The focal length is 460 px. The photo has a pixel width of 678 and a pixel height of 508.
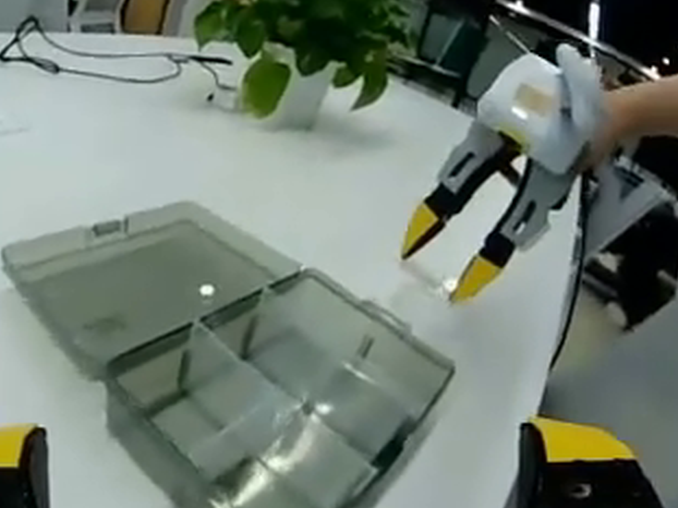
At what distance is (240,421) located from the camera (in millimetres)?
232

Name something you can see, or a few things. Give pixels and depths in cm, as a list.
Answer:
- box (269,406): 24.7 cm

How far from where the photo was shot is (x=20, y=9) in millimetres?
805

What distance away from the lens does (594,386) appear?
320 mm

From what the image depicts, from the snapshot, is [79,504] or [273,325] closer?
[79,504]

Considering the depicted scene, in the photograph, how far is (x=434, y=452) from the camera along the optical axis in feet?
0.86

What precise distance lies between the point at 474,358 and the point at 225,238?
220 mm

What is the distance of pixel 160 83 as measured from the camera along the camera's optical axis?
28.35 inches

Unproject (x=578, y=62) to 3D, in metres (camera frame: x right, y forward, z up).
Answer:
(0.152, 0.240, 0.114)

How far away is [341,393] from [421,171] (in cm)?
57.1

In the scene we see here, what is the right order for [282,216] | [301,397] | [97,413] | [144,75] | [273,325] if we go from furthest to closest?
[144,75], [282,216], [273,325], [301,397], [97,413]

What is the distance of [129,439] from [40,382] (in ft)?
0.19

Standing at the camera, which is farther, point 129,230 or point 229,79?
point 229,79

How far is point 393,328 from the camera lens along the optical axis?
28.2 centimetres

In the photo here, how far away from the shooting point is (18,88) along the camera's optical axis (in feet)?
1.65

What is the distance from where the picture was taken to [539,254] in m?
0.64

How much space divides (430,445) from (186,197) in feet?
1.01

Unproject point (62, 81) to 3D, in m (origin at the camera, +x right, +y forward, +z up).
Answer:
(-0.421, 0.579, 0.265)
